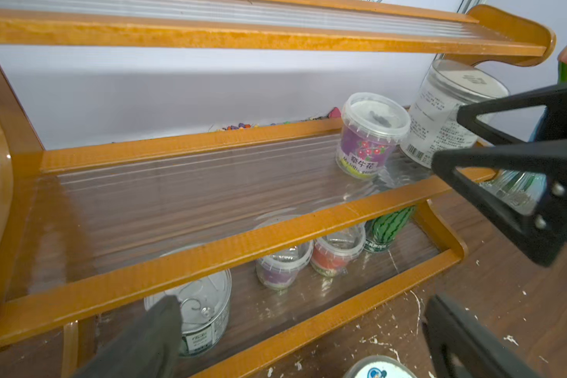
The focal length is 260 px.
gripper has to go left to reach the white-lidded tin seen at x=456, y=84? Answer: nope
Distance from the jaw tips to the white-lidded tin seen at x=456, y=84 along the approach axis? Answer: The white-lidded tin seen at x=456, y=84 is 20.5cm ahead.
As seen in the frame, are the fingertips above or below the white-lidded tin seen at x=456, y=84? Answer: In the frame, the fingertips are below the white-lidded tin seen at x=456, y=84.
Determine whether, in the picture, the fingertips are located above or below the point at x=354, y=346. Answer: The fingertips appear above the point at x=354, y=346 in the picture.
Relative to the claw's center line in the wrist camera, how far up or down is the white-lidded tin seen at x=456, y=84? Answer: Just 3.3cm up.
